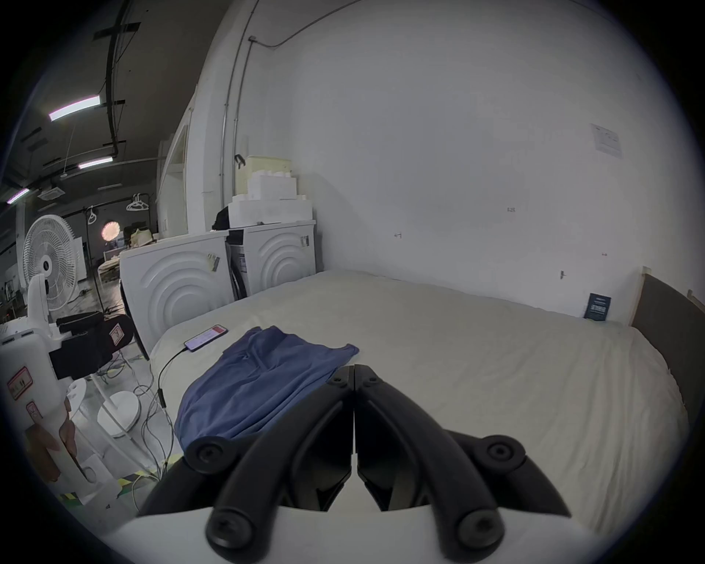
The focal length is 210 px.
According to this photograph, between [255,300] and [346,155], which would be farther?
[346,155]

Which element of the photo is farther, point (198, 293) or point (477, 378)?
point (198, 293)

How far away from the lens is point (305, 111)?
1.351m

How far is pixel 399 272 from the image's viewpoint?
1278mm

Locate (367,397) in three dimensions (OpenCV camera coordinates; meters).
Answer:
(0.006, 0.048, 0.078)

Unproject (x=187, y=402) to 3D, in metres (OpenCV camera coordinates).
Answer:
(-0.391, 0.286, 0.336)

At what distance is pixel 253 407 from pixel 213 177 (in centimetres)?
192.1

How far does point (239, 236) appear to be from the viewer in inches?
39.85

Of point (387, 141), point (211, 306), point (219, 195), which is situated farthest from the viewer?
point (219, 195)

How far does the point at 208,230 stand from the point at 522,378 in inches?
85.78

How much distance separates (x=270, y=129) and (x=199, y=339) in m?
2.037

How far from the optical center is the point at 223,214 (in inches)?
44.61

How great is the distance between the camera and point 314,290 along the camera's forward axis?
40.17 inches

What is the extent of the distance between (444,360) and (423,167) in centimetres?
101.4

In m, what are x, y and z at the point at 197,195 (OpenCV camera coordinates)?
(-1.466, -0.821, 1.514)

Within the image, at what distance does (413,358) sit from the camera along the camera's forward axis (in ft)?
1.716

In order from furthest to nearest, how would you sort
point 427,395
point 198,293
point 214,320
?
point 198,293 → point 214,320 → point 427,395

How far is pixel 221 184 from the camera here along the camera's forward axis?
1.525 metres

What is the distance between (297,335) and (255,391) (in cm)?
25.6

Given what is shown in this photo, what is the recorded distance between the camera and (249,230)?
102.2 centimetres

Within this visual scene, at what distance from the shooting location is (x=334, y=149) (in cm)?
130.9

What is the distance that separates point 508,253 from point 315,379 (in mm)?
1056

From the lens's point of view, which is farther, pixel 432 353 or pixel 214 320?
pixel 214 320
